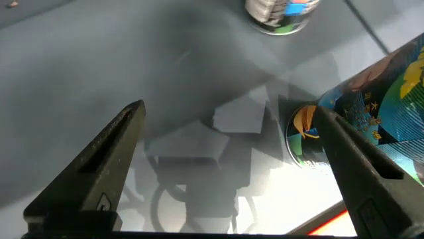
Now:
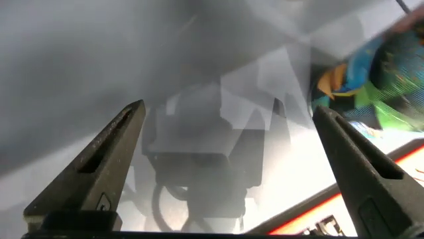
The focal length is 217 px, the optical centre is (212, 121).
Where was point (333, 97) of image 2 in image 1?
[304, 136]
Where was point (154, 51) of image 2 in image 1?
[145, 85]
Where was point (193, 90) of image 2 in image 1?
[180, 123]
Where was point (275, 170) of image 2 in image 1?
[254, 199]
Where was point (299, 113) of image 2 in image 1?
[277, 145]
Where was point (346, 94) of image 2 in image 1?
[313, 136]
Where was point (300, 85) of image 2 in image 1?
[279, 120]
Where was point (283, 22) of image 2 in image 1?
[264, 60]
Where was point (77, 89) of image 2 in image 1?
[71, 120]
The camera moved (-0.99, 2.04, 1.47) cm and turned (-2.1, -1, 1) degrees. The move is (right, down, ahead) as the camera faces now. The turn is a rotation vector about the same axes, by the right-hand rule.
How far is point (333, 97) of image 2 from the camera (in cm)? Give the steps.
Match in image 1: (304, 136)
Lens distortion: small
Corrected for the turn = (304, 136) rotated by (2.1, 1, -1) degrees = (309, 126)
Disparity in y = 126 - 97 = 29 px
Pixels from centre = 126 - 121 = 5 px
Depth = (focal length * move down - pixels from centre * move ahead) / disparity = (217 * 2.04 - 5 * 1.47) / 29 = (442.68 - 7.35) / 29 = 435.33 / 29 = 15.0 cm
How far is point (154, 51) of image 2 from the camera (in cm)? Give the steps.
Match in image 1: (145, 85)
Lens distortion: small
Corrected for the turn = (145, 85) rotated by (2.1, 1, -1) degrees = (148, 78)
Disparity in y = 78 - 51 = 27 px
Pixels from centre = 78 - 121 = -43 px
Depth = (focal length * move down - pixels from centre * move ahead) / disparity = (217 * 2.04 - (-43) * 1.47) / 27 = (442.68 - (-63.21)) / 27 = 505.89 / 27 = 18.7 cm
